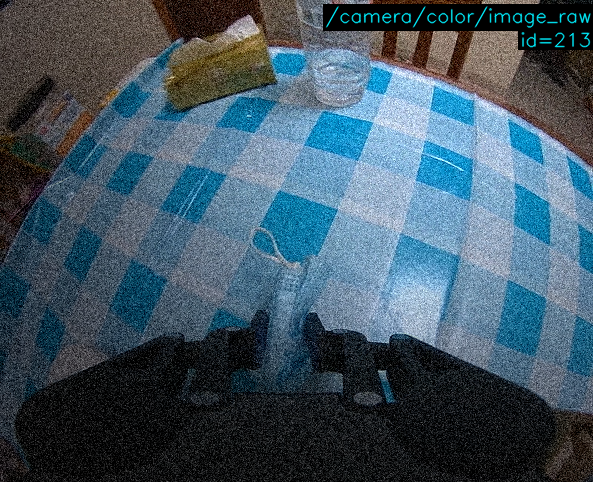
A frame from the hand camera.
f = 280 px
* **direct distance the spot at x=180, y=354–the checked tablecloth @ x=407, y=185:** 225 millimeters
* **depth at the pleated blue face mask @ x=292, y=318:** 137 millimeters
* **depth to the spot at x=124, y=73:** 864 millimeters
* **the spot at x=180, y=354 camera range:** 84 millimeters
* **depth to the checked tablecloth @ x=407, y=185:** 227 millimeters
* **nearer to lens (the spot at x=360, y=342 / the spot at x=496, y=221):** the spot at x=360, y=342
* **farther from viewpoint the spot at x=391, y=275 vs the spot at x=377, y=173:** the spot at x=377, y=173
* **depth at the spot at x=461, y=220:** 209 millimeters
